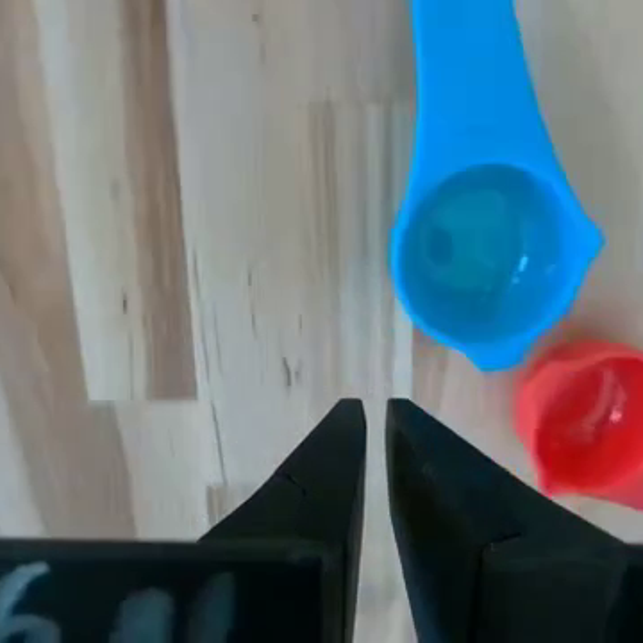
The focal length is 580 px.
Q1. Suppose the red cup @ (x=618, y=447) is pushed on its left side, camera view. Does it slide toward the blue cup @ (x=495, y=238)?
[A] yes
[B] no
A1. B

Q2. Seen from the camera, does reaching the red cup @ (x=618, y=447) from its right put the hand between the blue cup @ (x=495, y=238) and the red cup @ (x=618, y=447)?
[A] no
[B] yes
A2. A

